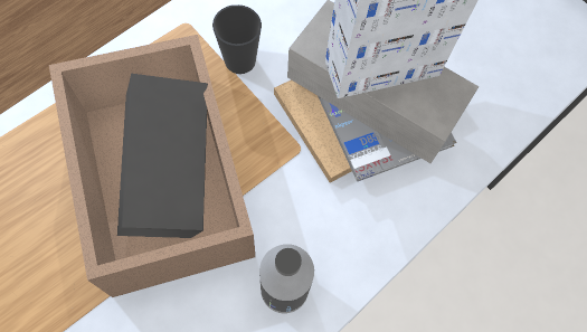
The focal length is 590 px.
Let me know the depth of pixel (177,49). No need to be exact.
Roughly 84cm.
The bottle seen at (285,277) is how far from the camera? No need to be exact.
Roughly 68cm.
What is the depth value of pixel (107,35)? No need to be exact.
Roughly 149cm.
